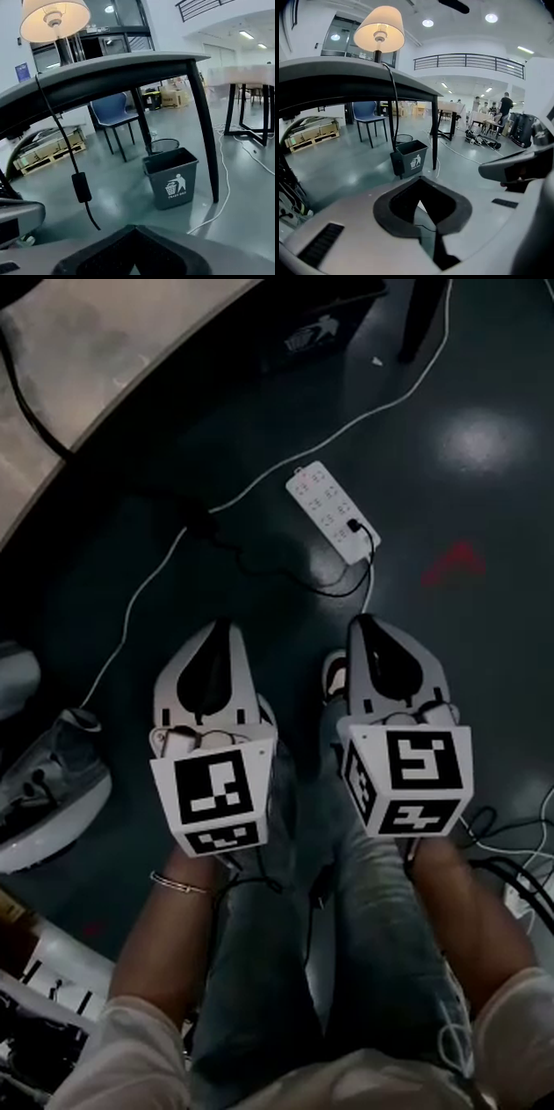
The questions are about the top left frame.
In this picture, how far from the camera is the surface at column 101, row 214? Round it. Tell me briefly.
0.8 metres, roughly.
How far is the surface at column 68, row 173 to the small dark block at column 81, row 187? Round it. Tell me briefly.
~1.5 metres
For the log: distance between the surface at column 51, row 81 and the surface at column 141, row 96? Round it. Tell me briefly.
Straight line: 4.2 metres.
